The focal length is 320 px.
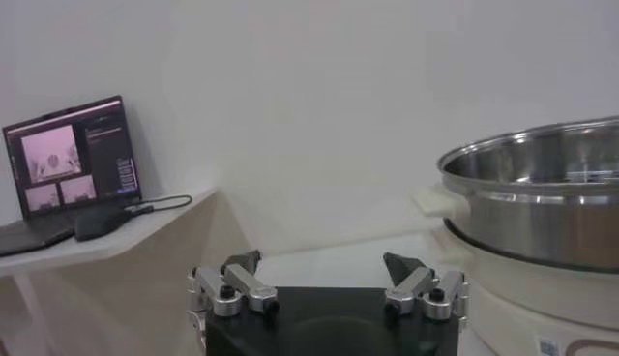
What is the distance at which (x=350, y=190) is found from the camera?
717 mm

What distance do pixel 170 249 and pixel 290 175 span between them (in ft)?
1.19

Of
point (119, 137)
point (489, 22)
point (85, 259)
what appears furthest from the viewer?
point (119, 137)

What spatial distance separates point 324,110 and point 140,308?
2.283ft

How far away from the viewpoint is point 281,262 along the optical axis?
2.392 ft

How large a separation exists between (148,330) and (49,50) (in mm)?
743

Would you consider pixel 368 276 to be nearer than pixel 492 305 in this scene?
No

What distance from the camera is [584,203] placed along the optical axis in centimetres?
23.8

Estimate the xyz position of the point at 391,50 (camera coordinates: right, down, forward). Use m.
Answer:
(0.169, -0.274, 0.658)

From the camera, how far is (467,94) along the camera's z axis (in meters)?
0.65

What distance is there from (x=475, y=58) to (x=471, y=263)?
1.570ft

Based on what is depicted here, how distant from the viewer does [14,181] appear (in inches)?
32.12

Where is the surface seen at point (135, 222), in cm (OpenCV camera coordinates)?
(-30.0, 6.7, 54.8)

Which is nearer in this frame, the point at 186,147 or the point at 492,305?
the point at 492,305

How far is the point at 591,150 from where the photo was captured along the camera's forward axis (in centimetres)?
42.6

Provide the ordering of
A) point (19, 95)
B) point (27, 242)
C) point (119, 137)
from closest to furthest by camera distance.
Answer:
point (27, 242) → point (119, 137) → point (19, 95)

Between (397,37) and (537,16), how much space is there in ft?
0.85

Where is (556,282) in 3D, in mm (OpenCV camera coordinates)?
(205, 83, 262)

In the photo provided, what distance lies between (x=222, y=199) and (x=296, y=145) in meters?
0.22

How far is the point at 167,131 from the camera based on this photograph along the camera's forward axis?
0.75 metres

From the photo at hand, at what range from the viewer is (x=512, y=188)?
0.27 meters

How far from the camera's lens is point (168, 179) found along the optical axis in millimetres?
771

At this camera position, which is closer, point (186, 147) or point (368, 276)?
point (368, 276)
